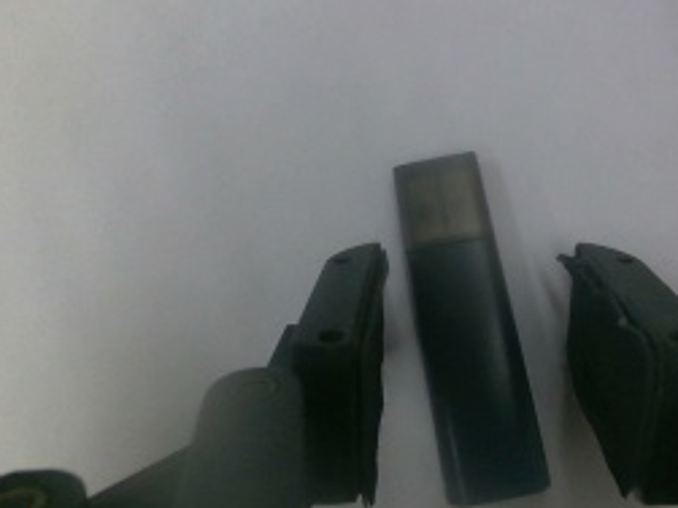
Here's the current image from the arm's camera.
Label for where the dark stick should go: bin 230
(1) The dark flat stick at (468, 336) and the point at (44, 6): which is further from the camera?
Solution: the point at (44, 6)
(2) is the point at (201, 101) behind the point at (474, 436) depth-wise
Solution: yes
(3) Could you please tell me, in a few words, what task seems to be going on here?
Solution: Picking up a dark stick
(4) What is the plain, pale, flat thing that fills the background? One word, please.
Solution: Surface
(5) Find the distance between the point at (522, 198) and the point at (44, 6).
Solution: ~10.8 cm
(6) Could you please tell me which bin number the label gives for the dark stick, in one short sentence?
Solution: The dark stick should go in bin 230.
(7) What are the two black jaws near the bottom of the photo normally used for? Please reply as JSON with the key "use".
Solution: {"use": "gripping objects"}
